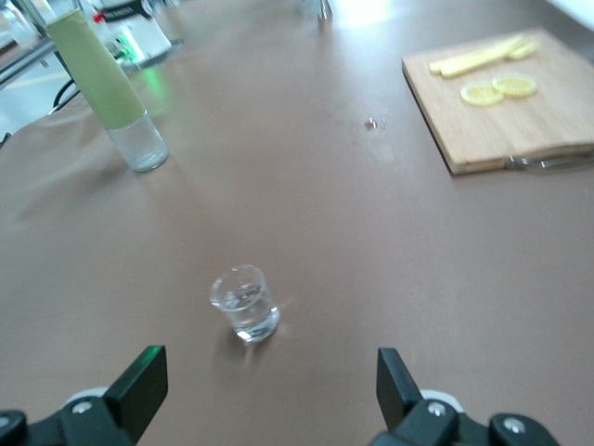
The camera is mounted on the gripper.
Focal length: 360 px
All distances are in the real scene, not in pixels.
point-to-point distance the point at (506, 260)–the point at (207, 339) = 0.298 metres
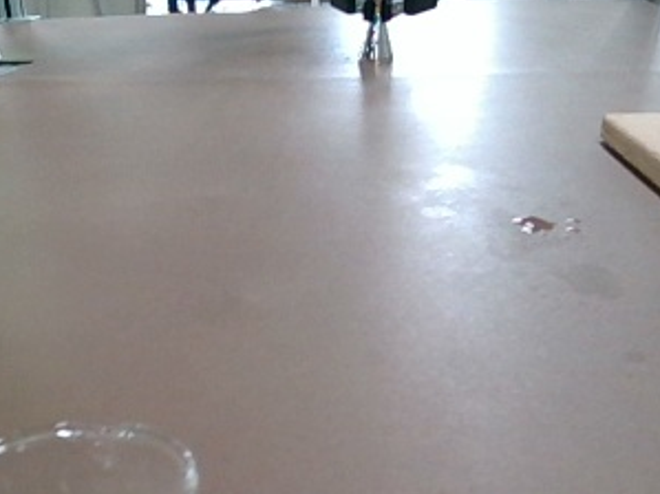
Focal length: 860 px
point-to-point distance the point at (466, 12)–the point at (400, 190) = 1.047 metres
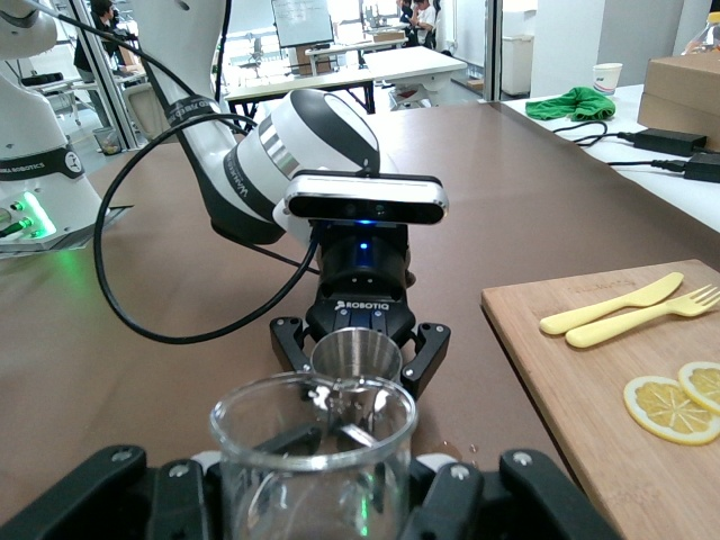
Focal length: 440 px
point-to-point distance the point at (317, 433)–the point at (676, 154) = 0.907 metres
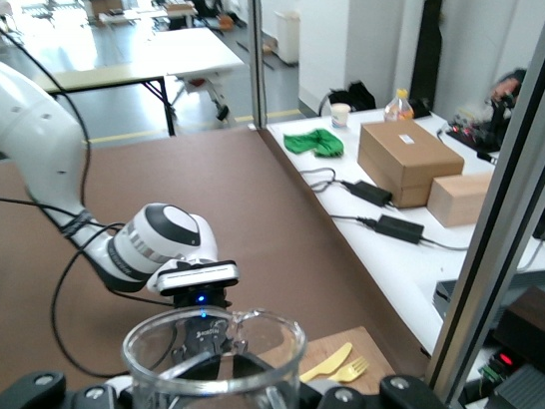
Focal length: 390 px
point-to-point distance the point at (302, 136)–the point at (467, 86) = 1.746 metres
